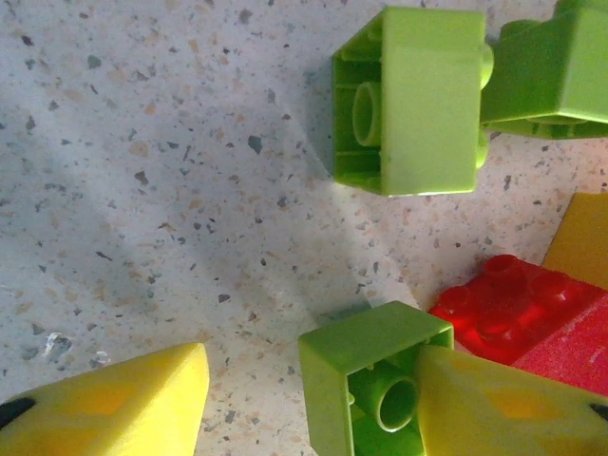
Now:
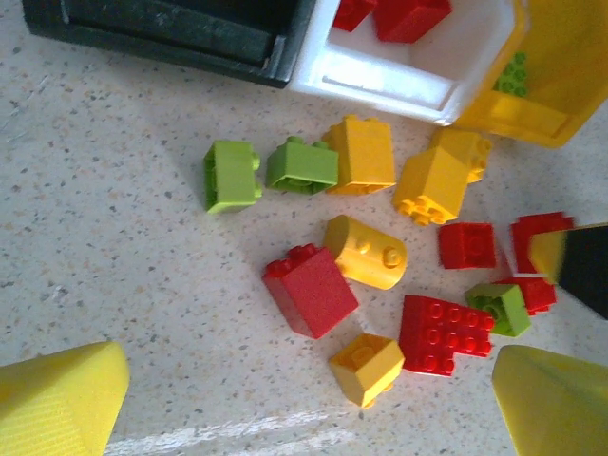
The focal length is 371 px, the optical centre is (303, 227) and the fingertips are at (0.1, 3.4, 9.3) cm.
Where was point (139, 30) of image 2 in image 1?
out of view
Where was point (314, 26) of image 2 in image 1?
out of view
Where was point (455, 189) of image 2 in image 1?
out of view
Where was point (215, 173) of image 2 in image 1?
[374, 97]
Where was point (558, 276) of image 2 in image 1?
out of view
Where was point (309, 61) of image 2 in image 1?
out of view
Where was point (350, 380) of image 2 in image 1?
out of view
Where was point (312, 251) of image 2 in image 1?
[581, 290]
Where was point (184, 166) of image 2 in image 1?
[291, 76]
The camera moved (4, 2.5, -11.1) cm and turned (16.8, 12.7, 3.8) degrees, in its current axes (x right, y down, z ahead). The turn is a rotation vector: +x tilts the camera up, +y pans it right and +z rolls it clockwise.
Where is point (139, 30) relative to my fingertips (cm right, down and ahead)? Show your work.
Match in image 1: out of view, so can't triangulate
Depth by eye: about 16.8 cm
Right of the camera: about -7.6 cm
Down from the camera: about -9.0 cm
Offset = (right, down, depth) - fingertips = (-7.6, -9.0, 16.8) - (0.1, 3.4, 9.3) = (-7.7, -12.4, 7.5) cm
Is that point where the fingertips would close? no
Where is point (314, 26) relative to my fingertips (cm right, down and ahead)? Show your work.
Match in image 1: out of view, so can't triangulate
Depth by eye: about 18.3 cm
Right of the camera = (x - centre x) * depth / focal length = (314 - 303) * 18.3 / 371 = 0.5 cm
Down from the camera = (y - centre y) * depth / focal length = (26 - 227) * 18.3 / 371 = -9.9 cm
Offset = (right, down, depth) - fingertips = (0.5, -9.9, 18.3) - (0.1, 3.4, 9.3) = (0.4, -13.3, 9.0) cm
Is that point where the fingertips would close? no
